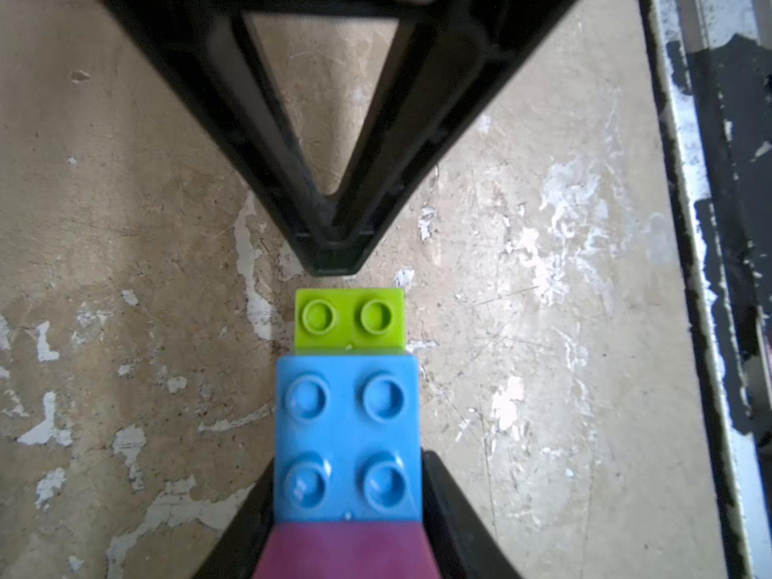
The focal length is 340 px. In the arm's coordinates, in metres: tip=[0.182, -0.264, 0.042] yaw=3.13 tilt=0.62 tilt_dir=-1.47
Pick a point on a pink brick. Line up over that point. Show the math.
Pink brick: pixel (344, 554)
Spot straight below the gripper: (358, 471)
Error right in the image ≈ 0.000 m
Error up in the image ≈ -0.001 m
Image right, in the arm's axes = (cos(yaw), sin(yaw)) = (cos(3.13), sin(3.13)) = (-1.000, 0.012)
Image up, in the arm's axes = (-sin(yaw), cos(yaw)) = (-0.012, -1.000)
Move = error right × image right + error up × image up = 0.000 × (-1.000, 0.012) + (-0.001) × (-0.012, -1.000) = (0.000, 0.001) m
Target = tip + move = (0.182, -0.264) + (0.000, 0.001) = (0.182, -0.263) m
Length of the move = √(0.000² + 0.001²) = 0.001 m
Lined up already (within 0.02 m)? 0.001 < 0.02, so yes
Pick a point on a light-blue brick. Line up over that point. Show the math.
Light-blue brick: pixel (347, 438)
Spot straight below the gripper: (358, 471)
Error right in the image ≈ 0.000 m
Error up in the image ≈ 0.015 m
Image right, in the arm's axes = (cos(yaw), sin(yaw)) = (cos(3.13), sin(3.13)) = (-1.000, 0.012)
Image up, in the arm's axes = (-sin(yaw), cos(yaw)) = (-0.012, -1.000)
Move = error right × image right + error up × image up = 0.000 × (-1.000, 0.012) + 0.015 × (-0.012, -1.000) = (0.000, -0.015) m
Target = tip + move = (0.182, -0.264) + (0.000, -0.015) = (0.182, -0.279) m
Length of the move = √(0.000² + (-0.015)²) = 0.015 m
Lined up already (within 0.02 m)? 0.015 < 0.02, so yes
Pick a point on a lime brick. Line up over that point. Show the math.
Lime brick: pixel (349, 319)
Spot straight below the gripper: (358, 471)
Error right in the image ≈ -0.001 m
Error up in the image ≈ 0.040 m
Image right, in the arm's axes = (cos(yaw), sin(yaw)) = (cos(3.13), sin(3.13)) = (-1.000, 0.012)
Image up, in the arm's axes = (-sin(yaw), cos(yaw)) = (-0.012, -1.000)
Move = error right × image right + error up × image up = -0.001 × (-1.000, 0.012) + 0.040 × (-0.012, -1.000) = (0.001, -0.040) m
Target = tip + move = (0.182, -0.264) + (0.001, -0.040) = (0.183, -0.304) m
Length of the move = √(0.001² + (-0.040)²) = 0.040 m
Lined up already (within 0.02 m)? 0.040 ≥ 0.02, so no
